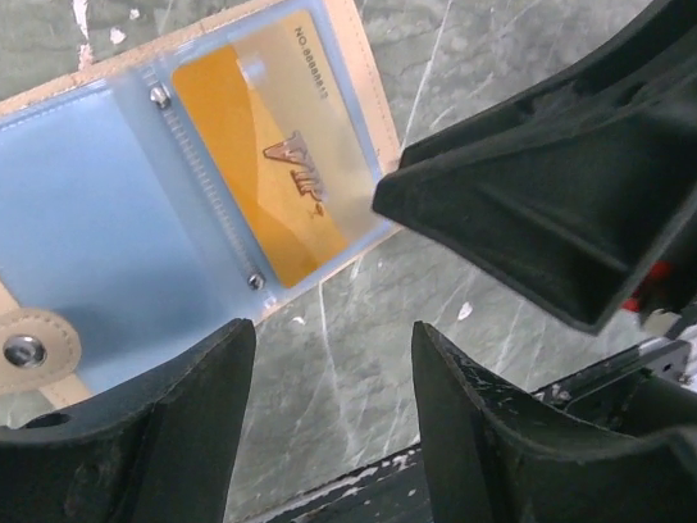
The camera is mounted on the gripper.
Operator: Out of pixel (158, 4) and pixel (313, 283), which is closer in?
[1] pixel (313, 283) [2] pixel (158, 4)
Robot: 2
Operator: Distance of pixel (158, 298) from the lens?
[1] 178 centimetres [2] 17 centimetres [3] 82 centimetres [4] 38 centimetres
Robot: 2
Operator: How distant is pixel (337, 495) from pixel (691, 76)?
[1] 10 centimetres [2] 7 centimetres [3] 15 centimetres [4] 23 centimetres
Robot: 4
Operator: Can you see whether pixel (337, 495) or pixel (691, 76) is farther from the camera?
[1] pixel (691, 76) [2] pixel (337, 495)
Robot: 2
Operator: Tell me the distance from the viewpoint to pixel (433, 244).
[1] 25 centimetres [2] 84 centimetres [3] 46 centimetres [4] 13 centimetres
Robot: 1
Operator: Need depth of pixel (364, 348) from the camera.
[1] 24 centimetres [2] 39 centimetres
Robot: 1
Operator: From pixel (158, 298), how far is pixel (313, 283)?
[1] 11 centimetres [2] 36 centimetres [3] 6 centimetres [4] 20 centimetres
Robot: 3
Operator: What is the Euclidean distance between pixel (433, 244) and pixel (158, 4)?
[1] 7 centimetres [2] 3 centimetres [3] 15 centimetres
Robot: 3
